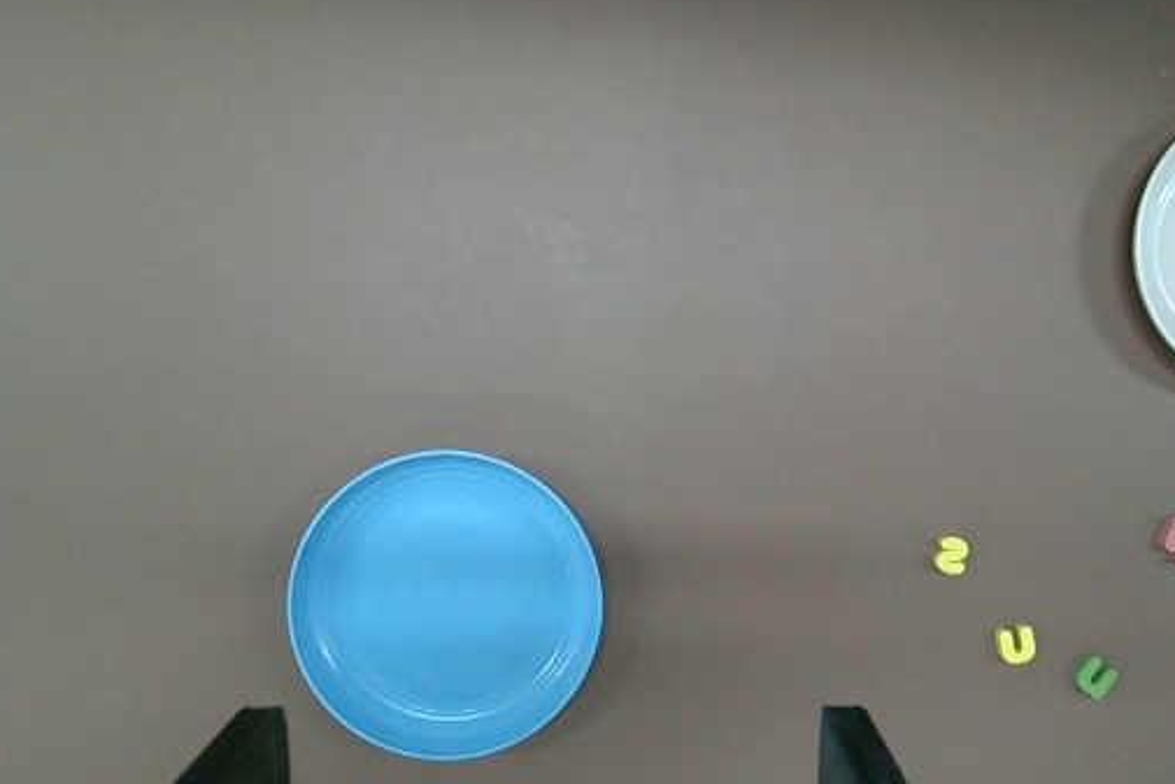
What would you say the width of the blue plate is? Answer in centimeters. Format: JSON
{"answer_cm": 19.8}
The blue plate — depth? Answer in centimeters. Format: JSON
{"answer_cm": 58.9}
